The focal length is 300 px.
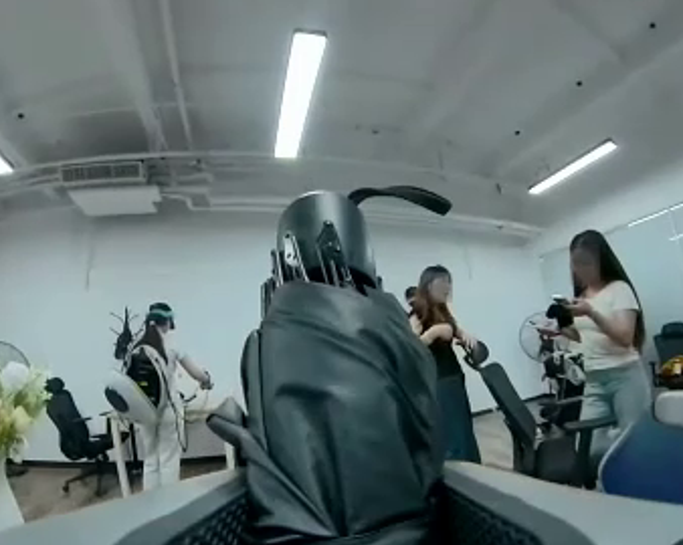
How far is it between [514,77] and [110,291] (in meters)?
4.83

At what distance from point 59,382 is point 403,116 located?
4532mm

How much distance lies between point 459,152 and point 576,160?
5.114 ft

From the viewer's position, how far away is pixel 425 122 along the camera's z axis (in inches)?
128.74

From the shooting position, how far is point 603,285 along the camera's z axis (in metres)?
1.21

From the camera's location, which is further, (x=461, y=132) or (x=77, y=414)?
(x=461, y=132)

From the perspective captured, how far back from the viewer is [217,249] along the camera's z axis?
130.30 inches

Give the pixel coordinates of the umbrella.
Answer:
[346,453]

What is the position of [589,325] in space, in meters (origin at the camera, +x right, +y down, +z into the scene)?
(1.199, 0.222, 1.226)

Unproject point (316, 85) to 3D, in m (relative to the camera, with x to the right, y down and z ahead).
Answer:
(-0.241, -1.830, 2.811)

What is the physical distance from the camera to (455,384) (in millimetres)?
1518

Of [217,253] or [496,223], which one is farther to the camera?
[496,223]

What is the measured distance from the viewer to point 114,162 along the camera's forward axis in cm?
245.2

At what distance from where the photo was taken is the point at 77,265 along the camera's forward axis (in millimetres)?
2839

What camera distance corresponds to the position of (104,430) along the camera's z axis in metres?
2.40

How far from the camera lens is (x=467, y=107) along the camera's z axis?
3212 mm

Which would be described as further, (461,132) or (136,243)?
(461,132)

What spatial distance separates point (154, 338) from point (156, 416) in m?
0.51
